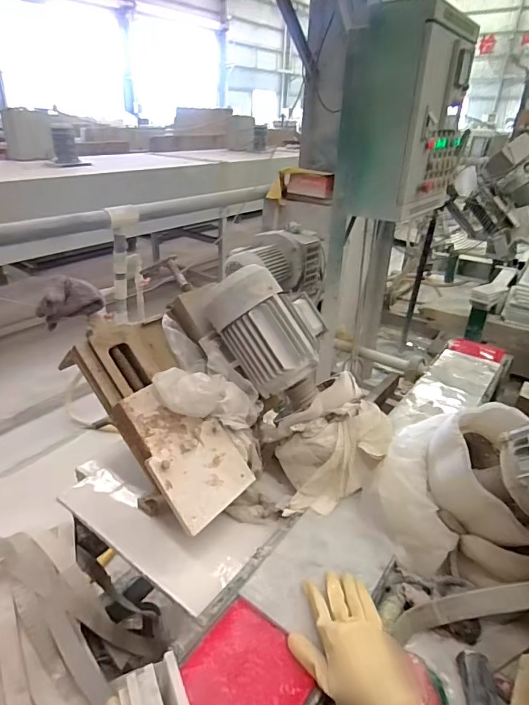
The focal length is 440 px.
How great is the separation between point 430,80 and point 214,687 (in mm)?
1266

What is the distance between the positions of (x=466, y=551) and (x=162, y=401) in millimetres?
534

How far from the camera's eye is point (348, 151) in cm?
117.3

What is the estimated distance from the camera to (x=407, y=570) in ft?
2.26

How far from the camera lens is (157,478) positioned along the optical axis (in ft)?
2.33

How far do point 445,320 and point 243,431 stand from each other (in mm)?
1445

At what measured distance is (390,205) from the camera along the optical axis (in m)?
1.15

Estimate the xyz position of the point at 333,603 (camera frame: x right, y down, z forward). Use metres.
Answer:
(0.092, 0.336, 0.597)

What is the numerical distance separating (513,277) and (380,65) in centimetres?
138.3

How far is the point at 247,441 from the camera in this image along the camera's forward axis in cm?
82.8

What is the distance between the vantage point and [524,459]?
601 mm

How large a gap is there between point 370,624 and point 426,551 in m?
0.16

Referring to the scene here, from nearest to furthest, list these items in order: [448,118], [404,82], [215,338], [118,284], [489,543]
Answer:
[489,543]
[215,338]
[404,82]
[448,118]
[118,284]

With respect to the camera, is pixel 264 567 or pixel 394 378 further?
pixel 394 378

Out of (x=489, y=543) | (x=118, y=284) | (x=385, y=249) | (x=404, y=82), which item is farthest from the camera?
(x=118, y=284)

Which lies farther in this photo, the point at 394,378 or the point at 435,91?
the point at 394,378

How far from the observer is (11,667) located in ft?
2.64

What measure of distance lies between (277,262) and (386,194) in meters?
0.51

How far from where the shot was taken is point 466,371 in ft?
4.14

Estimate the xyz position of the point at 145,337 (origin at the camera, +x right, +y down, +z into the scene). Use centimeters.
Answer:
(-23.9, -3.0, 87.3)

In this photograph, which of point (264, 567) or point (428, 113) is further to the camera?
point (428, 113)

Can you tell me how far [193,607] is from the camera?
67.5 centimetres

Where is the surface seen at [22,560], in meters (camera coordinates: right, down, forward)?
(-0.502, 0.432, 0.911)
